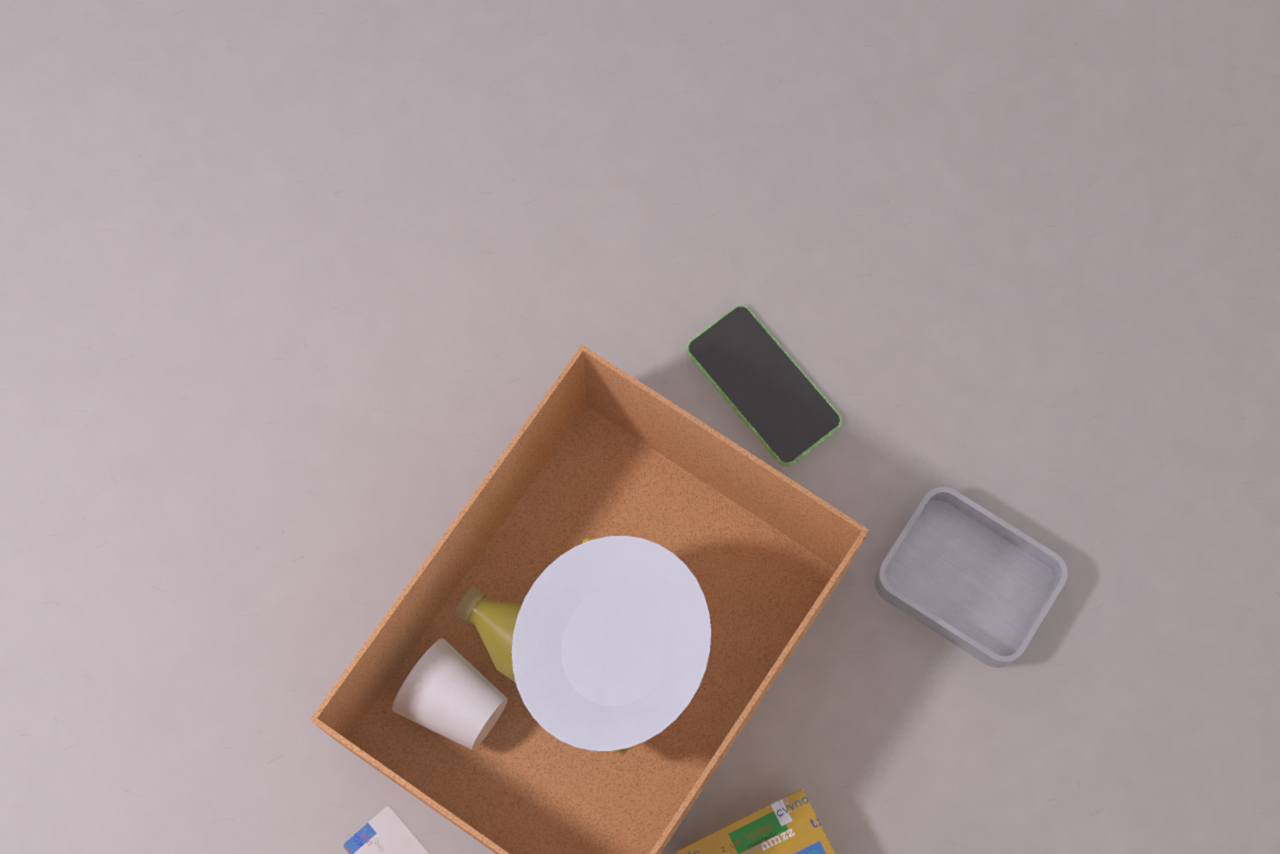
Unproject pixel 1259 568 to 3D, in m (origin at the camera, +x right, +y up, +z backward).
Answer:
(0.588, -0.134, -1.762)

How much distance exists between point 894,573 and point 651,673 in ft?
0.968

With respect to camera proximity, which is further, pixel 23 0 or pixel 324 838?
pixel 23 0

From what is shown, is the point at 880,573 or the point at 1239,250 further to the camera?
the point at 1239,250

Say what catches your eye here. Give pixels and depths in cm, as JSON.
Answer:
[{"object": "plate", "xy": [611, 643], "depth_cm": 160.9}, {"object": "tray", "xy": [971, 577], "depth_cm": 175.5}]

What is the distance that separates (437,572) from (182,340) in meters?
0.390

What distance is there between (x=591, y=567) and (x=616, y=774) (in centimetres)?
20.9

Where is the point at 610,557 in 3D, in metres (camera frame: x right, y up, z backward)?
(-0.026, -0.114, -1.624)

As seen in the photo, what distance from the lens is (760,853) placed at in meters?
1.623

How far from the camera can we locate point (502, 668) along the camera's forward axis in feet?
5.409

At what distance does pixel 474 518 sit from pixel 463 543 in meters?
0.033

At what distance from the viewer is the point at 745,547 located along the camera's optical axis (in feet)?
5.780

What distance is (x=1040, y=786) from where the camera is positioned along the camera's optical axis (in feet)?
5.587

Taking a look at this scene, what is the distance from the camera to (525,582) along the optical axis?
1751 mm

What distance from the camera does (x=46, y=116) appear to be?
1.887 m

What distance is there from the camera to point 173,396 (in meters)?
1.804

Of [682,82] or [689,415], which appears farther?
[682,82]

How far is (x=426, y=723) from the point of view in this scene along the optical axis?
5.450 ft
